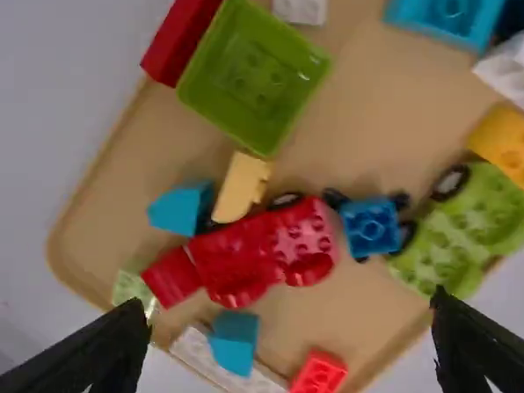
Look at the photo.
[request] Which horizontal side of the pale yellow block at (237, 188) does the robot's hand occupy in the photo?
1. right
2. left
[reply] 1.
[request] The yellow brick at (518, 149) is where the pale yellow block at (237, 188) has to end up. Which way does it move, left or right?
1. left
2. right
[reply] 2.
